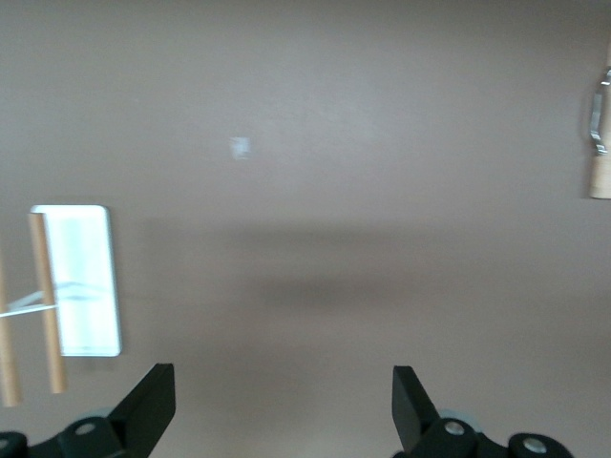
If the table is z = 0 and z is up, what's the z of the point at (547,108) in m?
0.000 m

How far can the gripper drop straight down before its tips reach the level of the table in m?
0.393 m

